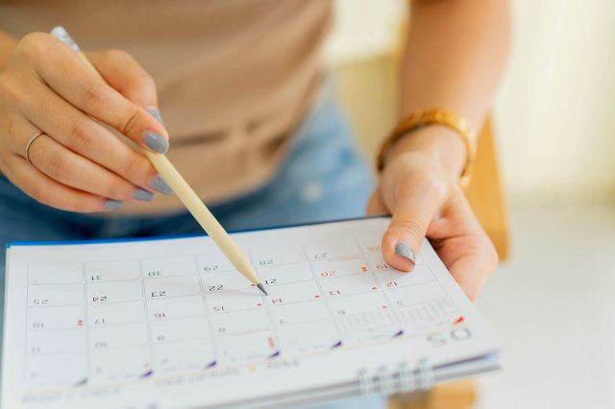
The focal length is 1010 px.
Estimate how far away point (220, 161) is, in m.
0.731
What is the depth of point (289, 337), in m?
0.489
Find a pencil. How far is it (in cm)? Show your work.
Location: (185, 191)
Endpoints: (57, 28), (264, 293)
Span in pixels = √((264 - 57)² + (293 - 28)²) = 336 px
True span ≈ 17.5 cm
Distance from the camera = focal length × true span / span in pixels = 1010 × 17.5 / 336 = 52.6 cm
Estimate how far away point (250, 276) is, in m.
0.521
